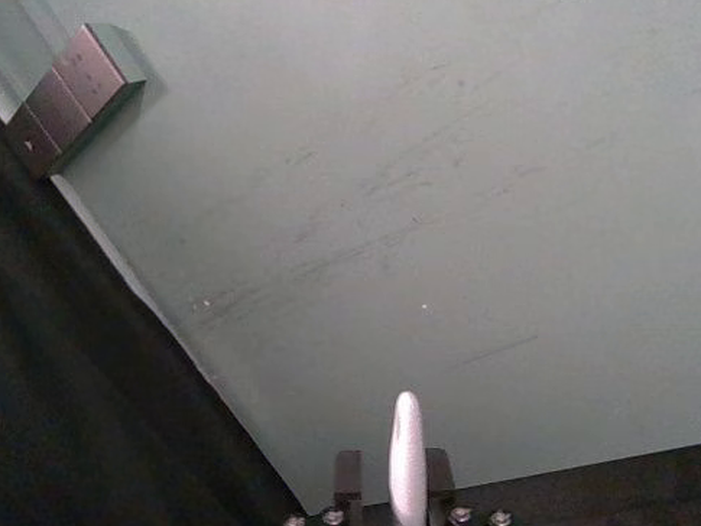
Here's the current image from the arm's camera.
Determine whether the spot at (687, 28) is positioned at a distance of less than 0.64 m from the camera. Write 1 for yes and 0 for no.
1
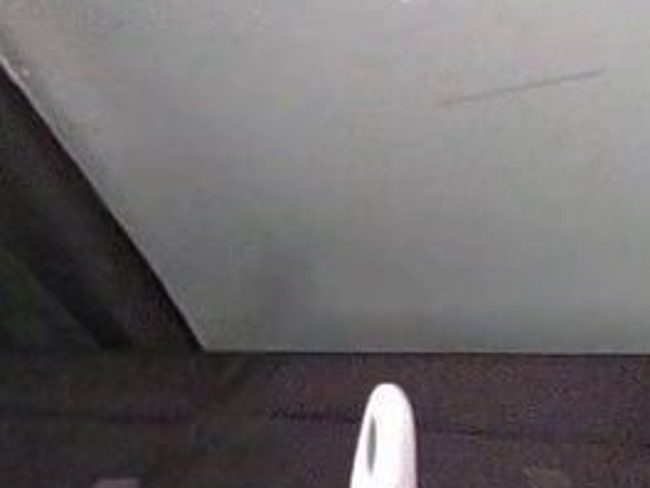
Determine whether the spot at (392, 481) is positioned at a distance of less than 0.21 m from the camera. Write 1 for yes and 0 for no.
1
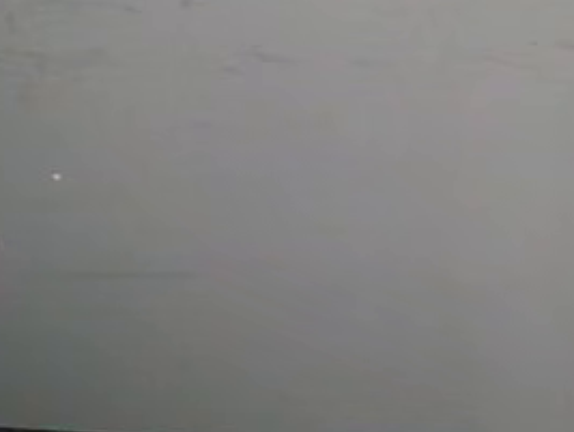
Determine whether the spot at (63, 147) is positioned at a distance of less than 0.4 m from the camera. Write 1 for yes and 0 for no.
0
